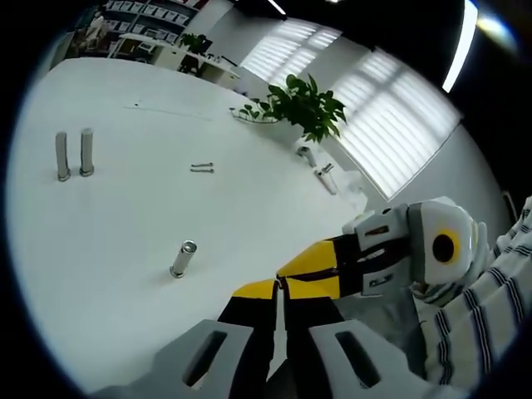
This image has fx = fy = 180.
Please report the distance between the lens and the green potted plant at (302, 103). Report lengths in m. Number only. 0.667
